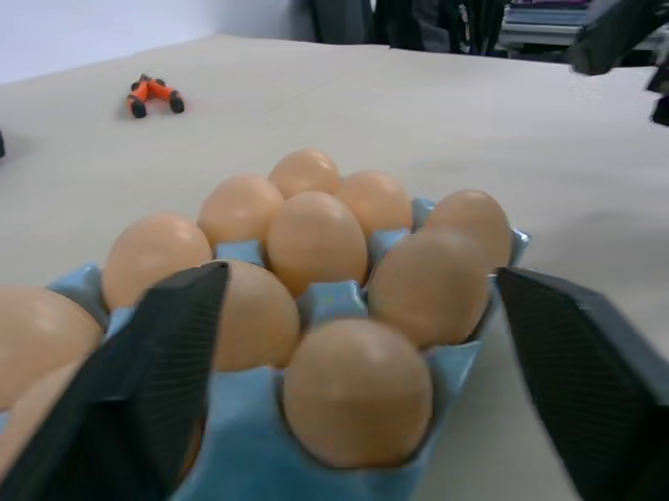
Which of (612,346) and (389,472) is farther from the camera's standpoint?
(389,472)

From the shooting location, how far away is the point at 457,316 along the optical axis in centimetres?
13.1

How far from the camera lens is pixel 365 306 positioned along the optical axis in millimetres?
143

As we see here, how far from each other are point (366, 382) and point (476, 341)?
49 mm

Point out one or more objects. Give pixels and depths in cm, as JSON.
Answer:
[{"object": "egg", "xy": [355, 391], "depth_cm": 10.0}]

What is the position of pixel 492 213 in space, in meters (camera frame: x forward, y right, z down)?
(0.169, 0.066, -0.016)

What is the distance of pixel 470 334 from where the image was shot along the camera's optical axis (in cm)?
13.6

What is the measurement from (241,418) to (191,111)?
1.377 ft

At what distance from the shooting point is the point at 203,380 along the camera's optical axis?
0.279 ft

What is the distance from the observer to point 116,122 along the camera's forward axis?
42.3cm

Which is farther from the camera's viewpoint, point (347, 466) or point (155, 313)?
point (347, 466)

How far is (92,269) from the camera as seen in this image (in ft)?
0.50

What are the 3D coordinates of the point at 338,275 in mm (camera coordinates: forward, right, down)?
(151, 2, 8)

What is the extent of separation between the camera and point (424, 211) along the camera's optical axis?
7.55 inches

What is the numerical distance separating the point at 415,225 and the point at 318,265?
62 mm

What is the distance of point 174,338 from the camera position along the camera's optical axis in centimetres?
6.9

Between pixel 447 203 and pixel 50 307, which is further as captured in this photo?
pixel 447 203

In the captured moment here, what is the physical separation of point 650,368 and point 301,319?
0.316 ft
